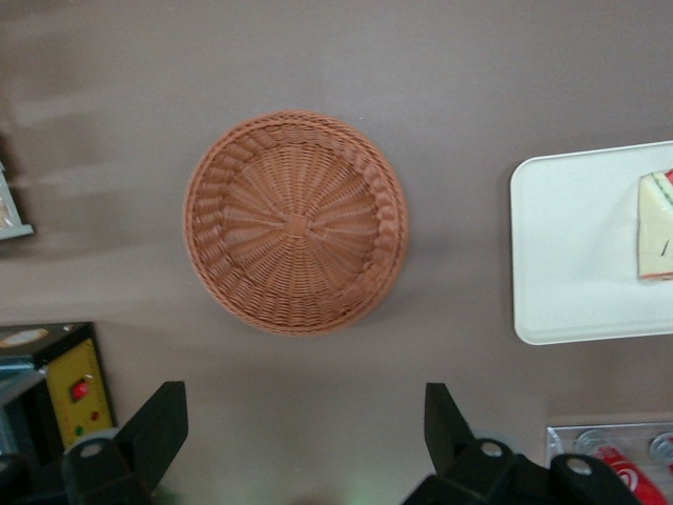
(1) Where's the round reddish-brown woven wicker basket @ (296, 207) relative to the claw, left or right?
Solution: Left
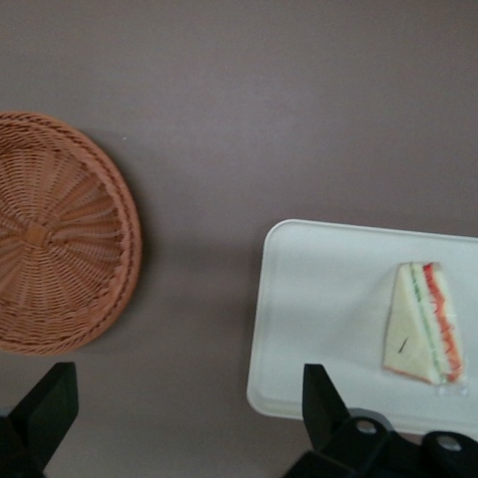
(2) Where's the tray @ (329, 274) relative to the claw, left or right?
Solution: Right
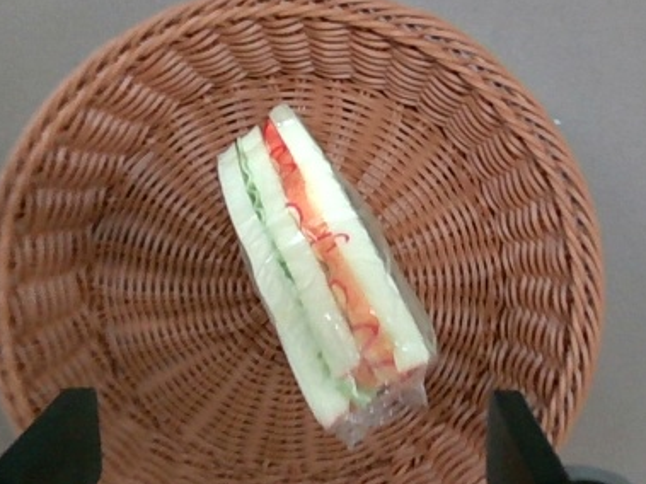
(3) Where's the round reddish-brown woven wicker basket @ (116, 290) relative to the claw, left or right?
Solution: Left
